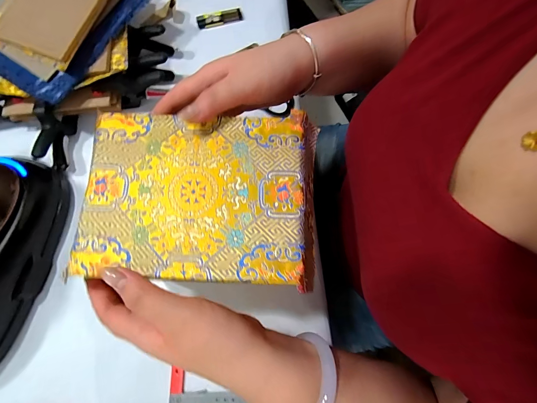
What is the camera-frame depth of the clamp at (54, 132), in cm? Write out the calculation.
Edge pixels: (49, 104), (35, 159)
Real size across the line of sight ~ 8.4 cm
Size in the image = sqrt((49 - 35)**2 + (159 - 104)**2) = 57 px
Focal length ~ 280 px
Depth = focal length * real size / size in the image = 280 * 8.4 / 57 = 41.3 cm
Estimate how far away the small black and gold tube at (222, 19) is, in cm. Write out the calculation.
Edge pixels: (196, 23), (242, 13)
Real size across the line of sight ~ 8.5 cm
Size in the image = sqrt((242 - 196)**2 + (23 - 13)**2) = 47 px
Depth = focal length * real size / size in the image = 280 * 8.5 / 47 = 50.6 cm
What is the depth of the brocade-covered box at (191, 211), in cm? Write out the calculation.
Edge pixels: (77, 224), (315, 222)
Real size across the line of sight ~ 21.1 cm
Size in the image = sqrt((315 - 77)**2 + (224 - 222)**2) = 238 px
Depth = focal length * real size / size in the image = 280 * 21.1 / 238 = 24.8 cm
